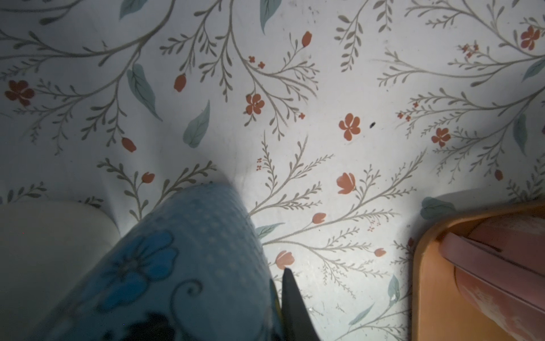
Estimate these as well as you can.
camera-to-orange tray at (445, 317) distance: 17 cm
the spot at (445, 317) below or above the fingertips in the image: below
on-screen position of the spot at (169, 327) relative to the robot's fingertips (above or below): below
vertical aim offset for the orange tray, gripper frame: 10 cm down
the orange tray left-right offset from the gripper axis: 16 cm right
